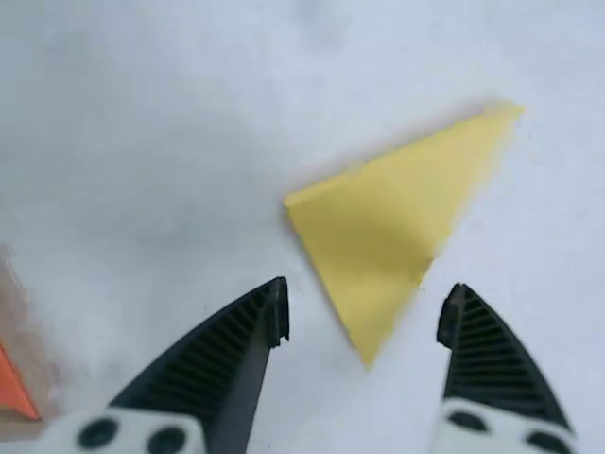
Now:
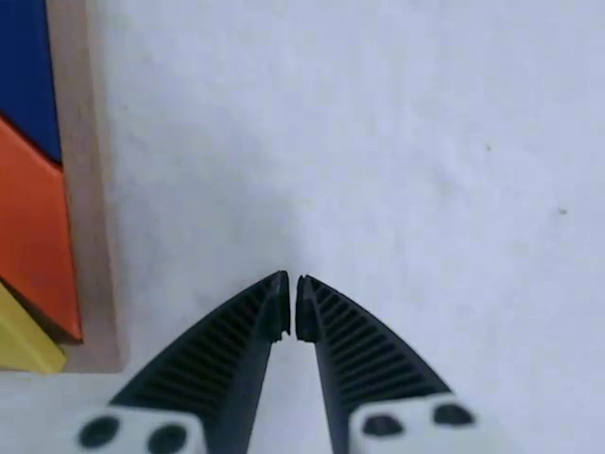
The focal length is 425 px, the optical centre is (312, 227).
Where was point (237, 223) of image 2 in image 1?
[122, 318]
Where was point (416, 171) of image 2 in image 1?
[248, 259]
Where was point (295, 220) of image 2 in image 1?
[165, 310]
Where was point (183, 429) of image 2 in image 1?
on the gripper
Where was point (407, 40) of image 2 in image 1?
[201, 164]
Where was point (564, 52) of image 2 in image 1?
[342, 145]
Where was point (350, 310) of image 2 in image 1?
on the gripper
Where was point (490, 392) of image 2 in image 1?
[371, 410]
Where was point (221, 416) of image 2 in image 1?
on the gripper
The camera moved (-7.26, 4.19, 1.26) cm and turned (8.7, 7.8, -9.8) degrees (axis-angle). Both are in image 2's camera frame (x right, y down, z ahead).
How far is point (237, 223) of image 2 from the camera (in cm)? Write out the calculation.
Same point in image 1: (122, 318)
Lens distortion: small
Corrected for the turn = (122, 318) rotated by (-8.7, -7.8, 9.8) degrees = (17, 354)
Disparity in x = 17 - 237 = -220 px
Pixels from centre = 17 - 312 = -295 px
Depth = (focal length * move right - pixels from centre * move ahead) / disparity = (425 * (-7.26) - (-295) * 1.26) / (-220) = (-3085.5 - (-371.7)) / (-220) = -2713.8 / (-220) = 12.3 cm
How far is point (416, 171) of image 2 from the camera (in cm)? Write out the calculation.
Same point in image 1: (248, 259)
Lens distortion: small
Corrected for the turn = (248, 259) rotated by (-8.7, -7.8, 9.8) degrees = (175, 310)
Disparity in x = 175 - 416 = -241 px
Pixels from centre = 175 - 312 = -137 px
Depth = (focal length * move right - pixels from centre * move ahead) / disparity = (425 * (-7.26) - (-137) * 1.26) / (-241) = (-3085.5 - (-172.62)) / (-241) = -2912.88 / (-241) = 12.1 cm
